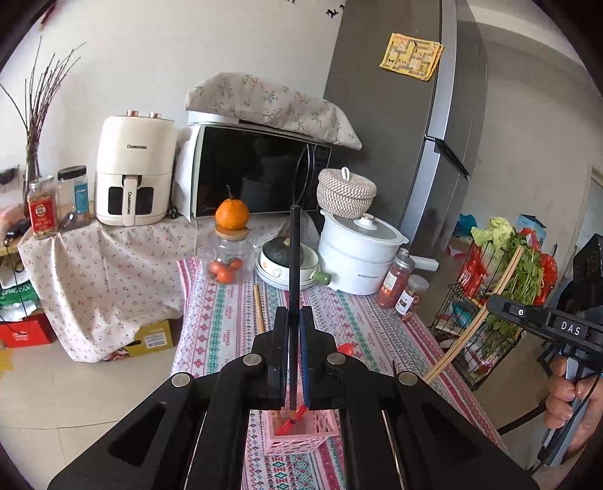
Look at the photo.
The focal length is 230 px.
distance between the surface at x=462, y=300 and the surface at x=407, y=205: 392 mm
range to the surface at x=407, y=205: 765 mm
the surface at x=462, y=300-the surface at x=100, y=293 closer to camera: The surface at x=100, y=293
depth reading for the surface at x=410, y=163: 719 mm
